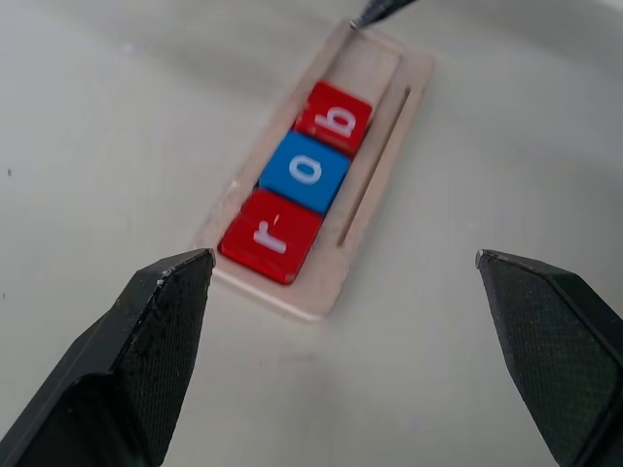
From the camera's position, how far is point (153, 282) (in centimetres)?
7.3

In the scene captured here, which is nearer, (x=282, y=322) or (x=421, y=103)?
(x=282, y=322)

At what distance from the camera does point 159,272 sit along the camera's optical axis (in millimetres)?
76

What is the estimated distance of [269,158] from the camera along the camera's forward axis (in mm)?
170

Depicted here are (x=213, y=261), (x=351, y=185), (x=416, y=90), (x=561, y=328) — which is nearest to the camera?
(x=561, y=328)

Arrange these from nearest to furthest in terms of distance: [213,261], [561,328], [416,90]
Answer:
[561,328] → [213,261] → [416,90]

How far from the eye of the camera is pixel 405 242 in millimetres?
171

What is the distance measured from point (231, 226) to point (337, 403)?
7.8cm

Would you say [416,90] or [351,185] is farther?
[416,90]

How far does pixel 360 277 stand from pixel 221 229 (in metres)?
0.060

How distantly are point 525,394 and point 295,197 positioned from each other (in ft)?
0.354

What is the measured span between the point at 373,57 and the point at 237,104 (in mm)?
85

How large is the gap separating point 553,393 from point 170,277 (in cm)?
7.6

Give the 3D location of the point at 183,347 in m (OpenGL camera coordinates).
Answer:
(-0.027, -0.024, -0.080)

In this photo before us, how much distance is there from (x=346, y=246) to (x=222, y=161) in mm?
65

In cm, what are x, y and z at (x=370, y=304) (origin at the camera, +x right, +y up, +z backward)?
(2.4, -2.8, -15.6)

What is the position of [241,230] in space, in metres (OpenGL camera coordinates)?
(-0.027, 0.002, -0.152)

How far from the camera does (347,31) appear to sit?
8.47 inches

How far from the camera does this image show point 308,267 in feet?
0.510

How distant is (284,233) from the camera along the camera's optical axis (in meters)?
0.154

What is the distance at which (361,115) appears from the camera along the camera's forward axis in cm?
18.6

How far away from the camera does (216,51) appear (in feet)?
0.627

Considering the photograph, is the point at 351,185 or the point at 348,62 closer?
the point at 351,185
